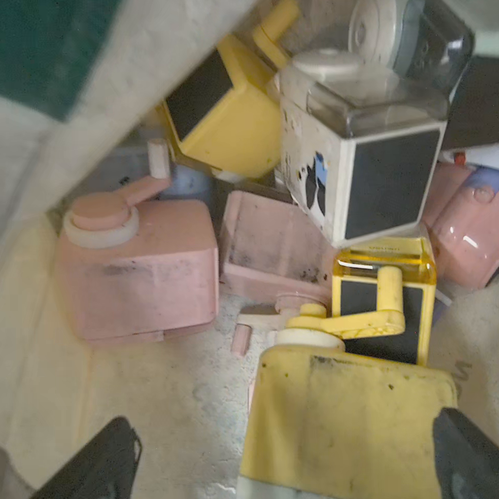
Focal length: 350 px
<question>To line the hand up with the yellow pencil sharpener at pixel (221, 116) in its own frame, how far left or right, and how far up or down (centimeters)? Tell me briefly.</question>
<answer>Move 1.7 centimeters left and 5.9 centimeters up.</answer>
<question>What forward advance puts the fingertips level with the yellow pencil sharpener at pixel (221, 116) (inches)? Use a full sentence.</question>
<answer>The gripper's remaining advance to be level with the yellow pencil sharpener at pixel (221, 116) is 4.4 inches.</answer>
